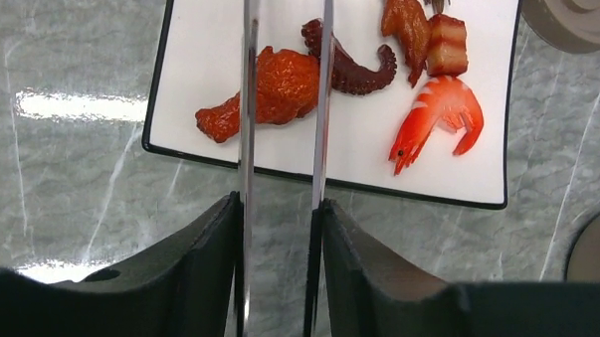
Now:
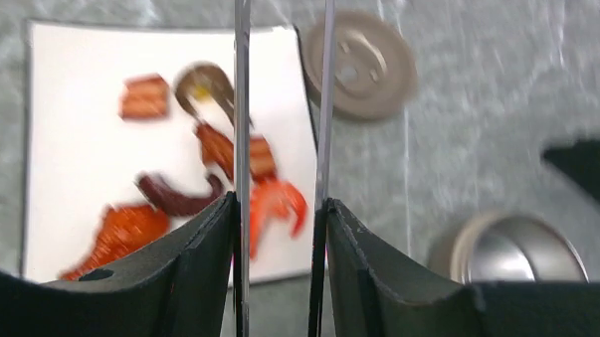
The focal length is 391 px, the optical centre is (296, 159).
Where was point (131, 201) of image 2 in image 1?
[289, 48]
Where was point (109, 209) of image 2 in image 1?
[272, 48]
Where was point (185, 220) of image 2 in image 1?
[341, 92]
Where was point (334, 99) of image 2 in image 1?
[549, 3]
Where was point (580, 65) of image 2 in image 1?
out of view
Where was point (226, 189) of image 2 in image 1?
[397, 71]
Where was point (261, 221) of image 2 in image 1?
[431, 123]
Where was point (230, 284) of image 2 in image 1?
[371, 183]
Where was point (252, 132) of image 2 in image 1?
[444, 11]
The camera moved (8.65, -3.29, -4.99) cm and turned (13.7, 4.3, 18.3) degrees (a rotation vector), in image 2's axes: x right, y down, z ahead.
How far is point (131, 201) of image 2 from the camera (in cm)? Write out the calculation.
Match in image 1: (289, 48)
Lens distortion: small
Corrected for the turn = (289, 48) rotated by (-13.7, -4.3, -18.3) degrees = (242, 155)
Disparity in x = 242 - 131 = 111 px
Pixels from centre = 242 - 296 = -54 px
Depth = (focal length · move right - pixels from centre · move ahead) / disparity = (391 · 8.65 - (-54) · (-4.99)) / 111 = (3382.15 - 269.46) / 111 = 3112.69 / 111 = 28.0 cm
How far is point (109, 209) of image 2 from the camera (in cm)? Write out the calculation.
Match in image 1: (272, 48)
Lens distortion: small
Corrected for the turn = (272, 48) rotated by (-13.7, -4.3, -18.3) degrees = (226, 160)
Disparity in x = 226 - 109 = 117 px
Pixels from centre = 226 - 296 = -70 px
Depth = (focal length · move right - pixels from centre · move ahead) / disparity = (391 · 8.65 - (-70) · (-4.99)) / 117 = (3382.15 - 349.3) / 117 = 3032.85 / 117 = 25.9 cm
